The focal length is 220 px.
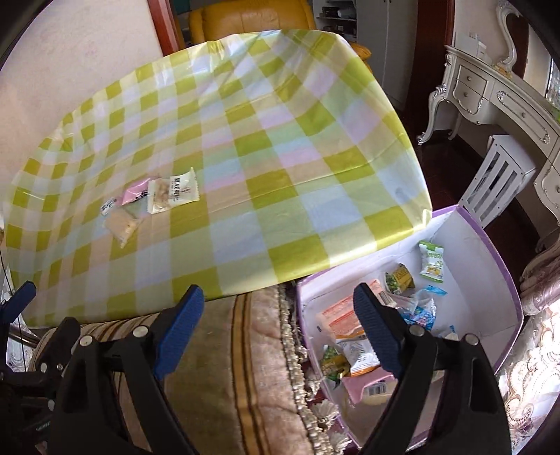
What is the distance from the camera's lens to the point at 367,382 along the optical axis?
0.628 ft

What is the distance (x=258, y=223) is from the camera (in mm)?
245

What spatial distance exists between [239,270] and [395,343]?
6.89 inches

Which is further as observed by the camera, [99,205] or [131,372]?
[99,205]

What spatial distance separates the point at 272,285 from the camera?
9.34 inches

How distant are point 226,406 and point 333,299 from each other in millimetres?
236

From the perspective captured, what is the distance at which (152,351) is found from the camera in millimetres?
61

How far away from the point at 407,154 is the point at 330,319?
242mm

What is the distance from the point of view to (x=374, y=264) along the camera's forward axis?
320 millimetres

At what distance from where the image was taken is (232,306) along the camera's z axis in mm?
192

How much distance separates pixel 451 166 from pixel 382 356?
1.64 meters

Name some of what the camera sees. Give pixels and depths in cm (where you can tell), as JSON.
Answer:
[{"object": "white slatted stool", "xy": [497, 175]}, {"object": "purple-rimmed white box", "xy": [483, 252]}, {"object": "pink packet", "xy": [135, 191], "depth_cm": 28.2}, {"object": "tan packet", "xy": [123, 224], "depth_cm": 25.1}, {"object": "white ornate dresser", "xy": [508, 95]}, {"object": "cracker packet", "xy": [172, 191], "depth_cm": 27.3}]

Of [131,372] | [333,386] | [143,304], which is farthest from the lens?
[333,386]

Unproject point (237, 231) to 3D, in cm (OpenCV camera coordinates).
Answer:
(-4.7, 0.1, 24.2)

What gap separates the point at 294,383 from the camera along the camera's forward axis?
0.14 metres

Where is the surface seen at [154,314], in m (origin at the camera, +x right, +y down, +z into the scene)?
(-0.132, 0.088, 0.189)

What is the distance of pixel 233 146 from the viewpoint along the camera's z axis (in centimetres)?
33.2

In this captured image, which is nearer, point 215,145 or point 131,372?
point 131,372
